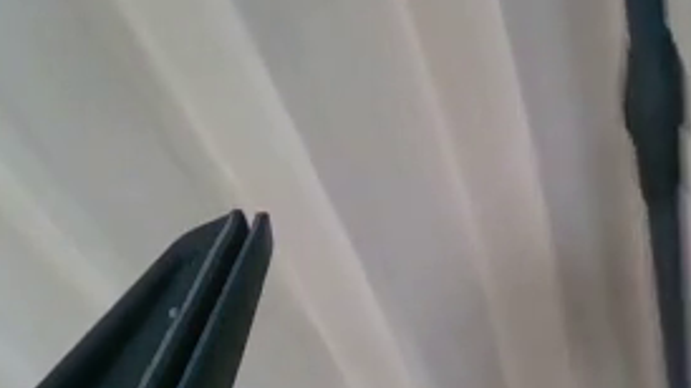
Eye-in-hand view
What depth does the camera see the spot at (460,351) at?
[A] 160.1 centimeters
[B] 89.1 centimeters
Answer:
B
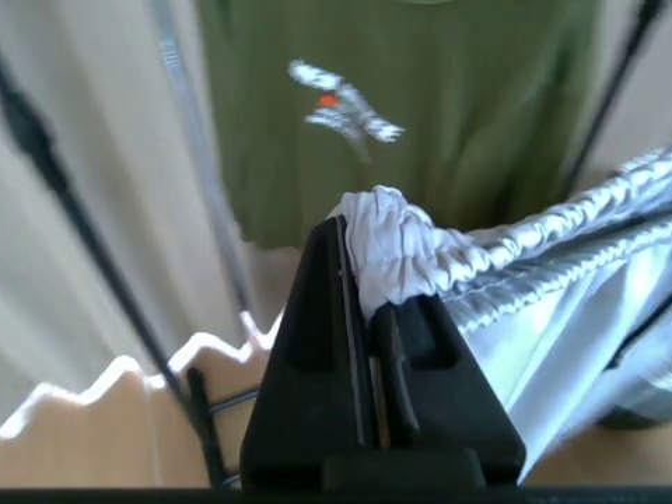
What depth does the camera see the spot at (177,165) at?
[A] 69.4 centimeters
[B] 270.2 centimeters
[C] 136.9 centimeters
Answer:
A
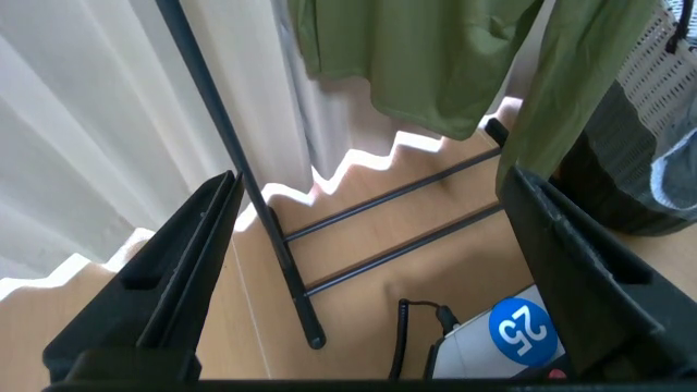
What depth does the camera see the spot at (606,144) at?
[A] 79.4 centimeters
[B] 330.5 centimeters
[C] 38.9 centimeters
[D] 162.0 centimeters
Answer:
A
